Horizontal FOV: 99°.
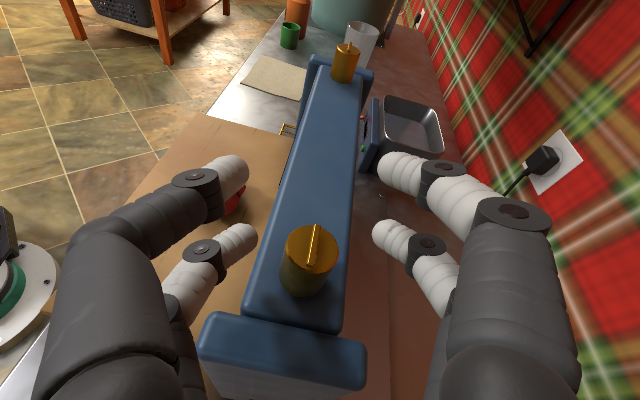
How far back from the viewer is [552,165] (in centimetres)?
44.7

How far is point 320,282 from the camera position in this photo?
5.74 inches

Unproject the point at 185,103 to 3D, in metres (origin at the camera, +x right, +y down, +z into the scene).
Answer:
(-0.981, -0.704, 2.012)

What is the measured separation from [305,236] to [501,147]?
61.1 cm

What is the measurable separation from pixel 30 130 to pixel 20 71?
647 mm

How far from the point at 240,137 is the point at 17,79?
2.397 meters

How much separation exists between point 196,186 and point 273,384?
0.134 meters

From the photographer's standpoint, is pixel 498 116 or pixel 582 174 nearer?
pixel 582 174

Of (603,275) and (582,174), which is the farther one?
(582,174)

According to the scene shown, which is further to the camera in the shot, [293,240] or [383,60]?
[383,60]

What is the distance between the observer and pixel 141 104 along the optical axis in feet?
6.239

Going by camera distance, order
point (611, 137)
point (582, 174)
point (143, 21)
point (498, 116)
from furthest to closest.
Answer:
1. point (143, 21)
2. point (498, 116)
3. point (582, 174)
4. point (611, 137)

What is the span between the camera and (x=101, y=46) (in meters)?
2.222

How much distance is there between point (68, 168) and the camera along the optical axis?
146.7cm

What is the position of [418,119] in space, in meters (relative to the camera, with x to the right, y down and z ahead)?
(0.239, -0.195, 0.670)

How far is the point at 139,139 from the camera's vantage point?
1.701m

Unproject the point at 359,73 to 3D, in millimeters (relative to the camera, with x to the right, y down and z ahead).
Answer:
(51, -165, 359)

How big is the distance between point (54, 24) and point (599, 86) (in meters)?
3.440

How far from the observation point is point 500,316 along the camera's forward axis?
47 millimetres

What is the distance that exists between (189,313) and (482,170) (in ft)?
2.255

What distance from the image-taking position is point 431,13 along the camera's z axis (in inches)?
51.51

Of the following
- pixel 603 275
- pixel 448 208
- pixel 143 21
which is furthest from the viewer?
pixel 143 21

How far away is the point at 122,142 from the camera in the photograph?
1657 millimetres
